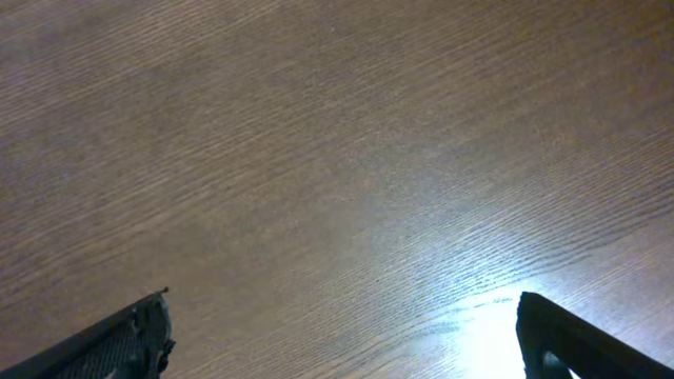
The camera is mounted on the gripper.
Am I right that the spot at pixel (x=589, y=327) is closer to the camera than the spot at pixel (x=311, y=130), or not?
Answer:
Yes
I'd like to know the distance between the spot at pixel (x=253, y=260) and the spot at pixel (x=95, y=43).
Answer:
182 millimeters
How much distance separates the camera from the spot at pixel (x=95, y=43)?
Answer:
227 millimeters
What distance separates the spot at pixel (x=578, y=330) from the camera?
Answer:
72 millimeters
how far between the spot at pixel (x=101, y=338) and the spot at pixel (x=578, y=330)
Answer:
100 millimeters
